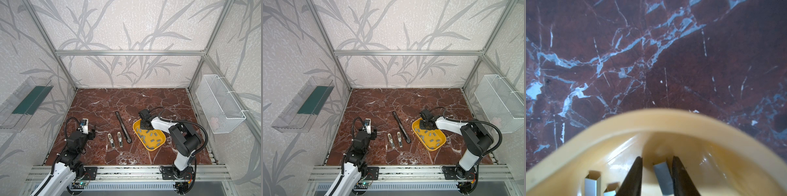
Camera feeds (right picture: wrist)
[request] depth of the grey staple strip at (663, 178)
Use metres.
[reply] about 0.10 metres
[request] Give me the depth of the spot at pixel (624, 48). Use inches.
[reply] about 4 inches
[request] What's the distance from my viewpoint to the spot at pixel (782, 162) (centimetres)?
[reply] about 9 centimetres
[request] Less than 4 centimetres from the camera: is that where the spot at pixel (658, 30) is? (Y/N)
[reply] N
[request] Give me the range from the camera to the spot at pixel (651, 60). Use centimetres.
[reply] about 10 centimetres
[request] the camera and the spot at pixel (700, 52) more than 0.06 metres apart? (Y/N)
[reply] Y
